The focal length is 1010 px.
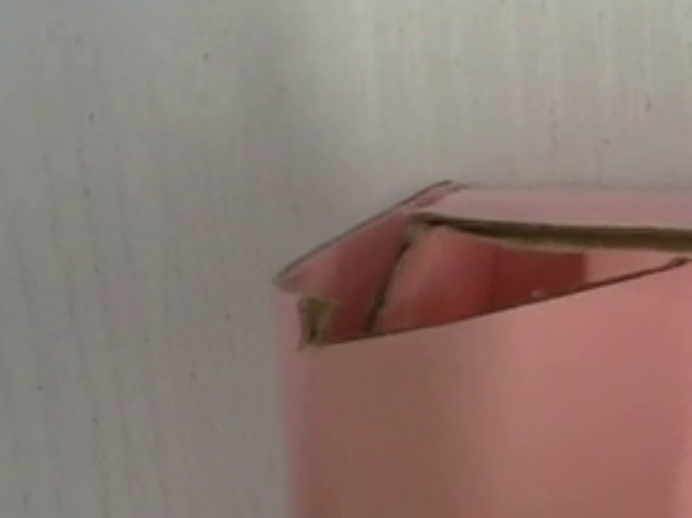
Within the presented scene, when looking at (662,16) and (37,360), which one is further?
(37,360)

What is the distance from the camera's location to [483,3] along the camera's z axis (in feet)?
0.331

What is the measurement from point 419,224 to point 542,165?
0.014m

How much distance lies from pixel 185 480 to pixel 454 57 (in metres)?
0.061

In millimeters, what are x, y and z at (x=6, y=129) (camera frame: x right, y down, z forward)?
(-39, -15, 119)

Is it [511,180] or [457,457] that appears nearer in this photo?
[457,457]

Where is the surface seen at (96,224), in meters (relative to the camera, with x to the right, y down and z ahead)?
(-0.029, -0.004, 0.119)

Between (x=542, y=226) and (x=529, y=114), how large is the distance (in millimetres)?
12

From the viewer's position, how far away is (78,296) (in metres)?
0.122

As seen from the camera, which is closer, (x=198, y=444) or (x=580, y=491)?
(x=580, y=491)

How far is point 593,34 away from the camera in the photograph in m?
0.099

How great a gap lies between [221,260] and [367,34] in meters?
0.031

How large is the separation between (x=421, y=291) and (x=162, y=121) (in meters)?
0.036

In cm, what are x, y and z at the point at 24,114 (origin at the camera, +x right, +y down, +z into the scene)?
(-3.7, -1.7, 11.8)

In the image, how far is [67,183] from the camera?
11.9 cm

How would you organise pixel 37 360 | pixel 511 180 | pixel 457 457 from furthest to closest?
1. pixel 37 360
2. pixel 511 180
3. pixel 457 457

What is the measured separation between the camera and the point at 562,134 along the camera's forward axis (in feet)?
0.335

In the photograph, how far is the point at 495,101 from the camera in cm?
10.3

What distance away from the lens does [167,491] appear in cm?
12.6

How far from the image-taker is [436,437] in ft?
0.267

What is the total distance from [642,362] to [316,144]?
0.135 ft

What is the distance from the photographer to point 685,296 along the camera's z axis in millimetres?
98

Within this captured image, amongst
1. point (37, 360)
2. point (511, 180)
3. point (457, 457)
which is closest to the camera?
point (457, 457)
